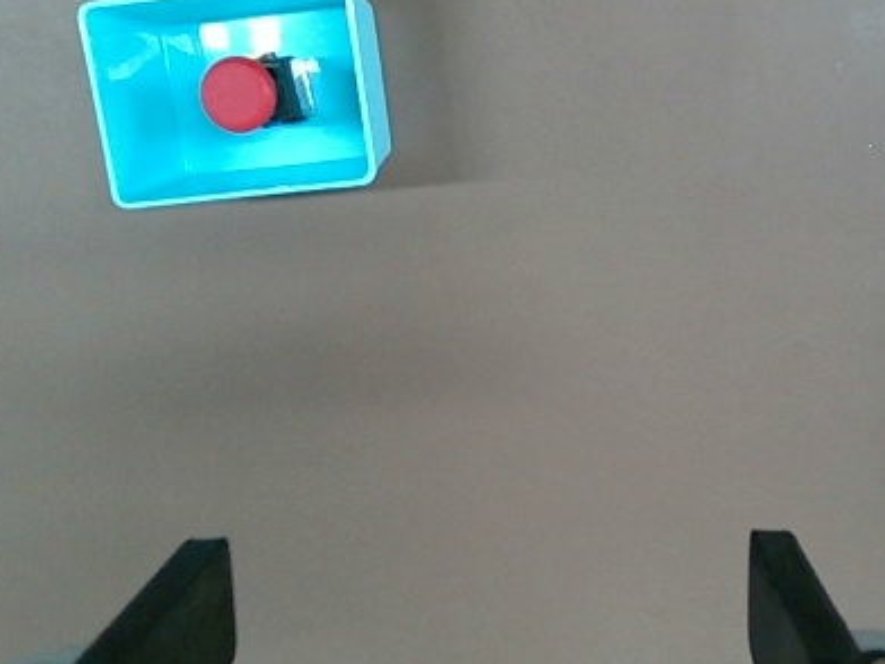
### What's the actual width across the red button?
About 3.8 centimeters.

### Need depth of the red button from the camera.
About 44.8 centimeters.

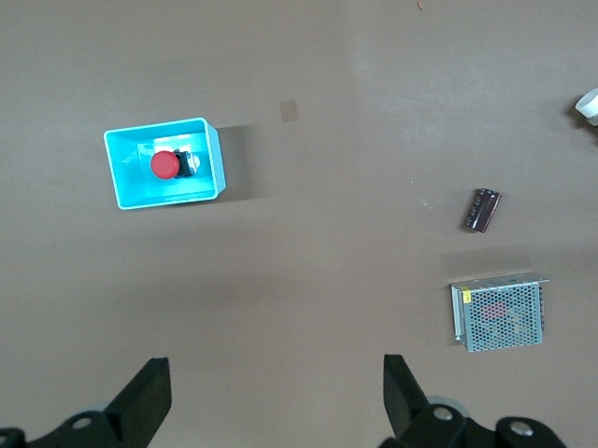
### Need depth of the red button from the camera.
About 48.5 centimeters.

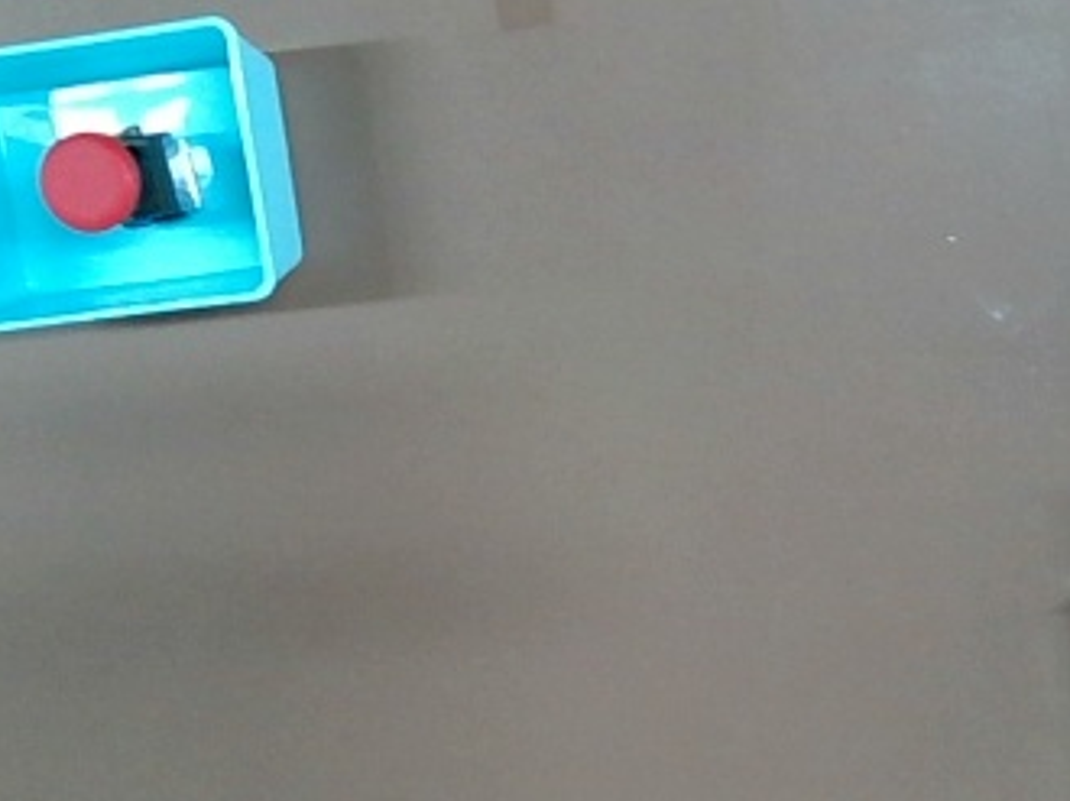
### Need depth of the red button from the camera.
About 48.3 centimeters.

